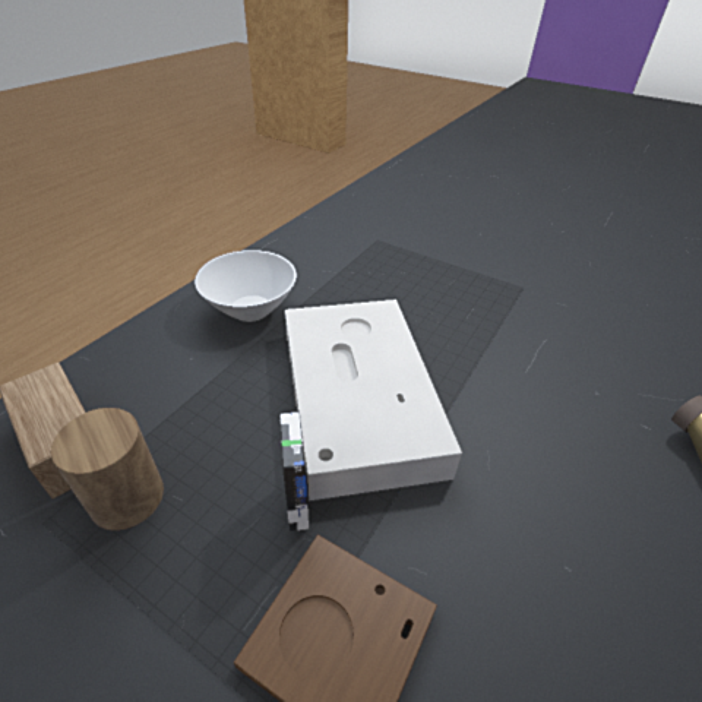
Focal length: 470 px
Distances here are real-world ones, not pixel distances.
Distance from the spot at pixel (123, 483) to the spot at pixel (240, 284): 278 millimeters
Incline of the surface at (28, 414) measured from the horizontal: 0°
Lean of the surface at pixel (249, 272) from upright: 37°
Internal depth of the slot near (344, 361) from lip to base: 8 millimeters
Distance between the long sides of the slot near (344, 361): 19 millimeters
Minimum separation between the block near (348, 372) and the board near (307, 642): 32 millimeters
